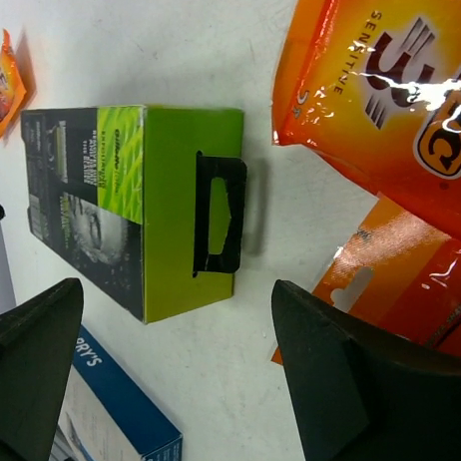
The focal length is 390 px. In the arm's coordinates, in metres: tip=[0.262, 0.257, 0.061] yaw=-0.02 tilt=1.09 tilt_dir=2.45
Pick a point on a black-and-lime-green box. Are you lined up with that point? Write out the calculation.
Black-and-lime-green box: at (136, 187)
Going straight down, the gripper lands at: (276, 255)
Error right in the image ≈ -0.031 m
Error up in the image ≈ 0.032 m
Image right, in the arm's axes = (cos(yaw), sin(yaw)) = (cos(-0.02), sin(-0.02)) = (1.000, -0.020)
Image up, in the arm's axes = (-sin(yaw), cos(yaw)) = (0.020, 1.000)
Move = error right × image right + error up × image up = -0.031 × (1.000, -0.020) + 0.032 × (0.020, 1.000) = (-0.030, 0.033) m
Goal = tip + move = (0.262, 0.257) + (-0.030, 0.033) = (0.232, 0.290) m
Distance to move = √((-0.030)² + 0.033²) = 0.045 m
Lined up (within 0.02 m)? 0.045 ≥ 0.02, so no
